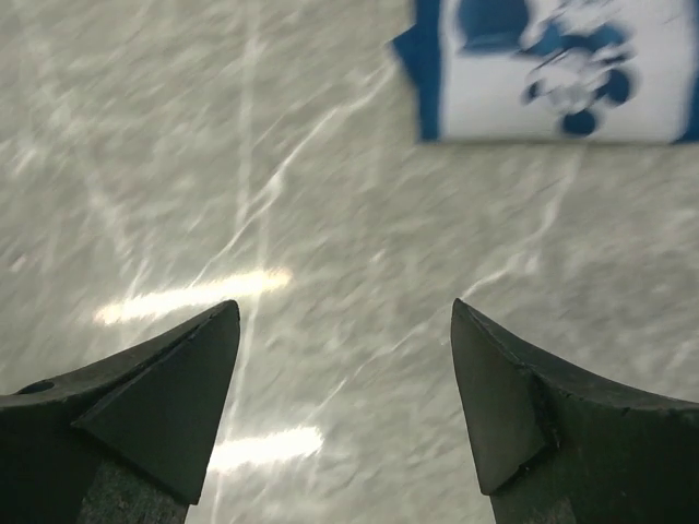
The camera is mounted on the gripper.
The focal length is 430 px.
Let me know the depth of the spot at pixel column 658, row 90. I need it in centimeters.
30.8

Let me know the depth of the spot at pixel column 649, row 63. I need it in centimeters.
30.6

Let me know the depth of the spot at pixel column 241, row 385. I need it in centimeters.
34.6

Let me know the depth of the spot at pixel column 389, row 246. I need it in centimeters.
34.7

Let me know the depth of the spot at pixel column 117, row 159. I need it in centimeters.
36.7

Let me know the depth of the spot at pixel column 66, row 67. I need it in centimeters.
37.6

